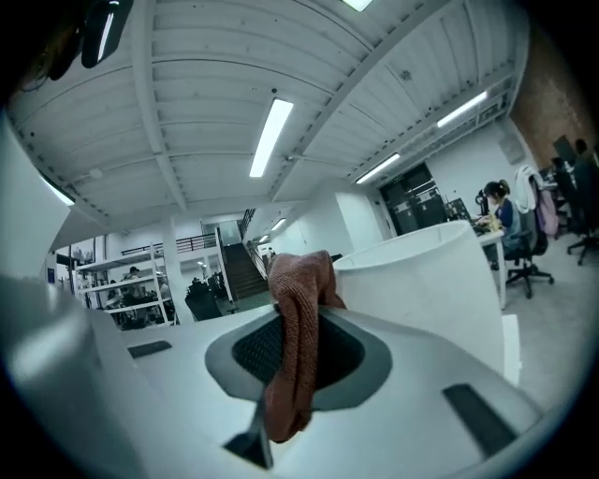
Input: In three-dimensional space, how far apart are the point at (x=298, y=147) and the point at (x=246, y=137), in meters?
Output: 0.869 m
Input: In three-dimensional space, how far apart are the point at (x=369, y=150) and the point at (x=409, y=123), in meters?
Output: 1.024 m
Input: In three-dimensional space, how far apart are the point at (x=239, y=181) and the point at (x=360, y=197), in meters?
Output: 3.187 m
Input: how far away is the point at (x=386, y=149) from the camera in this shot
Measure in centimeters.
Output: 261.7 cm
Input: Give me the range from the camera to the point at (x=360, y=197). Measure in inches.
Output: 148.9 in
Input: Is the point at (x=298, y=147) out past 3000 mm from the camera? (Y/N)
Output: N
